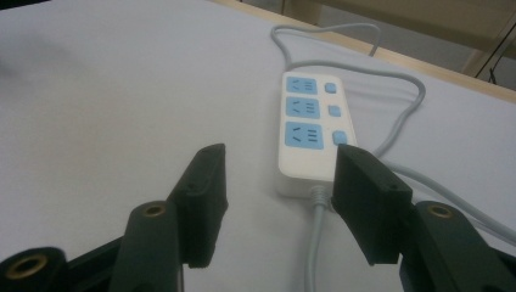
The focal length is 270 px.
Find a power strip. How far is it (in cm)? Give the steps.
Pixel: (315, 125)
Endpoints: (280, 133), (354, 138)
Apparent size = sqrt((354 - 280)**2 + (138 - 133)**2) = 74 px
Actual size ~ 6.9 cm
Depth = focal length * actual size / apparent size = 270 * 6.9 / 74 = 25.2 cm
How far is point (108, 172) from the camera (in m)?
0.234
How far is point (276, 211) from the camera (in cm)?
21.8
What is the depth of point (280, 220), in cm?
21.2
